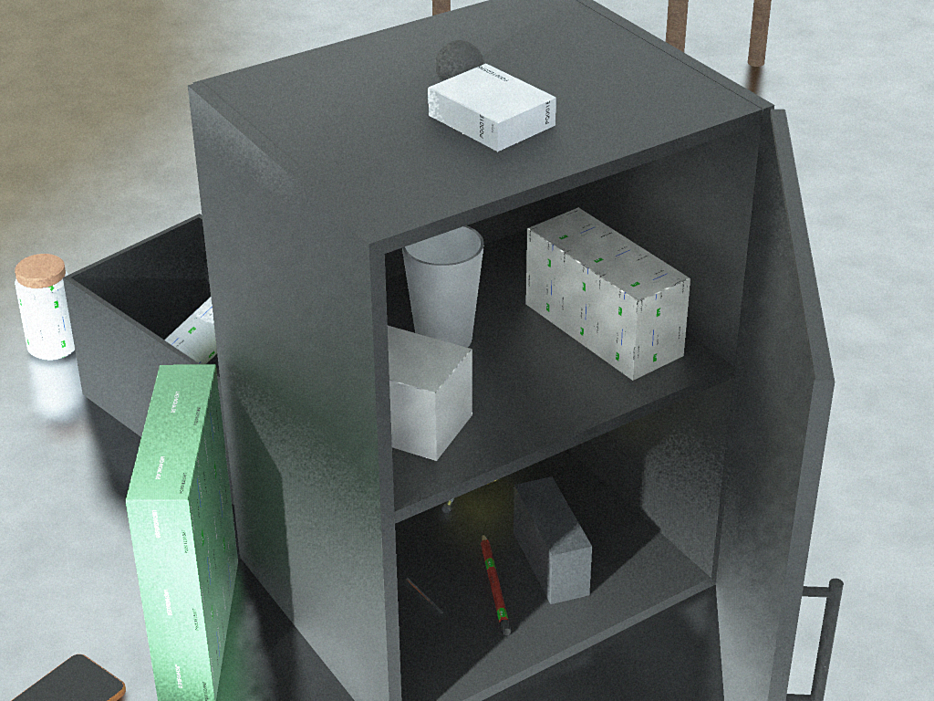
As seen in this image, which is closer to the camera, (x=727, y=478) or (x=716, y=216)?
(x=716, y=216)

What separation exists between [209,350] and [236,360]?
350 millimetres

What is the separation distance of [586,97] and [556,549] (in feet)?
1.59

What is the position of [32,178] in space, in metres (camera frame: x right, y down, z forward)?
(-0.639, -0.253, 2.482)

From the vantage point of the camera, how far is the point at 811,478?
1.19 m

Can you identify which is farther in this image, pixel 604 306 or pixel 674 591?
pixel 674 591

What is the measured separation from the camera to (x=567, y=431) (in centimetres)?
153.2

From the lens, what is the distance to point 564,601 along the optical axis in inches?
68.65

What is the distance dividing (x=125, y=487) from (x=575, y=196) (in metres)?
0.61

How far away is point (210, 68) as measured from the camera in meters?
2.77

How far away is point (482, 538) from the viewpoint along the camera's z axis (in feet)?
5.95

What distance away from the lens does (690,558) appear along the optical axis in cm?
179.4

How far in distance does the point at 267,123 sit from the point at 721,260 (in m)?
0.44

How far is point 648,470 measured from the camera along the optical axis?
180.9 cm

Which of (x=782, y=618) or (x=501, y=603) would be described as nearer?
(x=782, y=618)

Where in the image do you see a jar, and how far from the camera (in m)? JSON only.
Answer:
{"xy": [44, 306], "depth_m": 2.060}

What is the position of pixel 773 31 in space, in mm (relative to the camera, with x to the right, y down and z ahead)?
(524, -544, 2878)

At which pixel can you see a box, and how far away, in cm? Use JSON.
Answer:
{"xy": [492, 107], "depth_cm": 139.6}

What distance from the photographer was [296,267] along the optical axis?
141.3 centimetres
